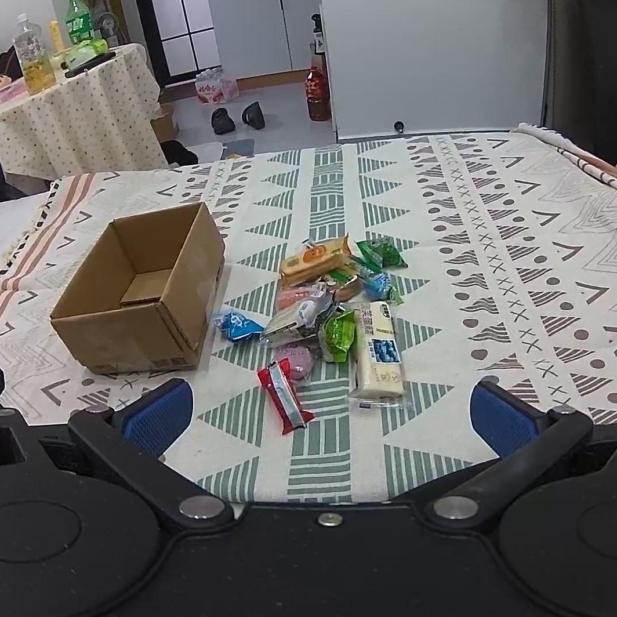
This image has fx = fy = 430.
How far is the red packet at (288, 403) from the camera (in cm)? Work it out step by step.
True span ≈ 6.7 cm
Opposite edges: (271, 363), (299, 428)
Apparent span = √((299 - 271)² + (428 - 363)²) = 71 px
Distance from the camera = focal length × true span / apparent span = 430 × 6.7 / 71 = 40.6 cm
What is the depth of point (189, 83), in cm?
310.0
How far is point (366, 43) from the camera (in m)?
1.55
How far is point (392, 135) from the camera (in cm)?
179.5
